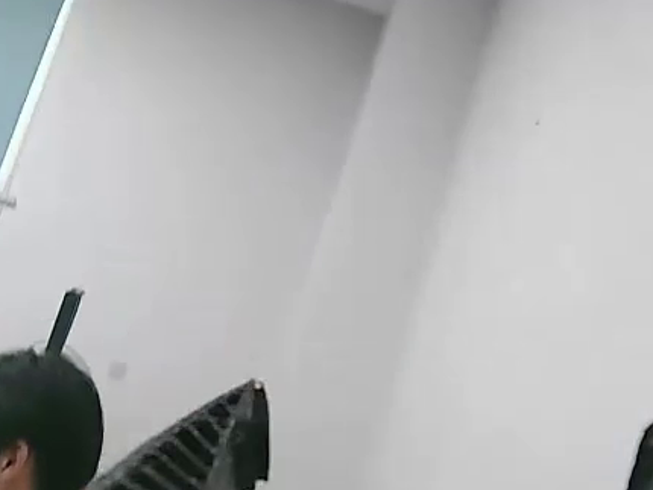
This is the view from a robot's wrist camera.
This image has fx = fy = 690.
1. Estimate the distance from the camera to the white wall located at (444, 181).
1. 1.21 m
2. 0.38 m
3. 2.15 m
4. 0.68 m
3.
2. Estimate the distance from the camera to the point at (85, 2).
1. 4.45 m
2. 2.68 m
2.
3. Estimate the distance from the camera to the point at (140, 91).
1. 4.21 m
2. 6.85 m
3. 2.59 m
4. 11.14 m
3.
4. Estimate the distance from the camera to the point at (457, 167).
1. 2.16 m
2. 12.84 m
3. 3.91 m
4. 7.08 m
1.
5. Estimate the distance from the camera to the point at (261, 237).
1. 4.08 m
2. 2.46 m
2.
